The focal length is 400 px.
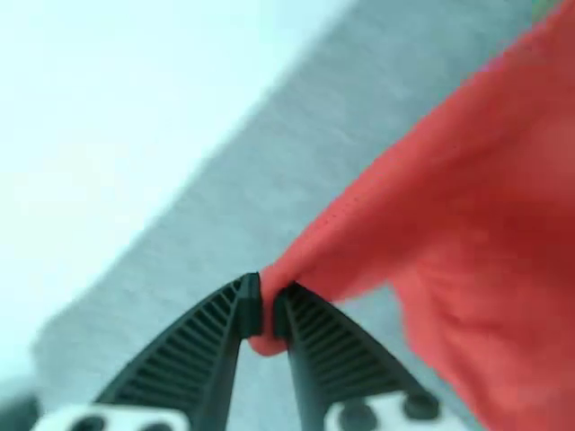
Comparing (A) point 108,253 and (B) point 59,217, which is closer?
(B) point 59,217

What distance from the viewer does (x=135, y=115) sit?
393 mm

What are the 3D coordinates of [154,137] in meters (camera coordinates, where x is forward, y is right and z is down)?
(0.424, -0.136, -0.082)

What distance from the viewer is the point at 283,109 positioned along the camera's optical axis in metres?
0.421

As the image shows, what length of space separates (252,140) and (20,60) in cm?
21.2

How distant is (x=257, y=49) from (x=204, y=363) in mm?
373

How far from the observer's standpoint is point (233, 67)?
40.8 cm

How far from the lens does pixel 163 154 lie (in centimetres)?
44.7

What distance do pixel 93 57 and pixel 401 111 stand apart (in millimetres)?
261

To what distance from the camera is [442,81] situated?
1.104 feet

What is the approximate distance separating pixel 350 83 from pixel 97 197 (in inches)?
11.55

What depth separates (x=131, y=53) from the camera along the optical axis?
13.71 inches

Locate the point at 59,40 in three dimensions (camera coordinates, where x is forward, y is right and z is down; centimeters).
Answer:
(31.3, -17.4, -13.5)

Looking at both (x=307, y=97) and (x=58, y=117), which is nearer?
(x=58, y=117)

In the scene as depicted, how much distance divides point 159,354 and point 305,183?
302 millimetres

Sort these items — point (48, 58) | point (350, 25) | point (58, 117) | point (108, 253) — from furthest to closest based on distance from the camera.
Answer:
point (108, 253) > point (350, 25) > point (58, 117) > point (48, 58)

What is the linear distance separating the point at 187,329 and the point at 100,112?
13.06 inches

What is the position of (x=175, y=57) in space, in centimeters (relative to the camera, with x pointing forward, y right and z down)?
(37.1, -10.0, -14.5)

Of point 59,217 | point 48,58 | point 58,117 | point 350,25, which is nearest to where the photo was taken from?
point 48,58

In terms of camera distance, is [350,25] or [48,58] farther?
[350,25]

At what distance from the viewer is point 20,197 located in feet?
1.305

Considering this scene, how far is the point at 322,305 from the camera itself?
11.4 cm

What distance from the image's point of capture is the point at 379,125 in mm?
358
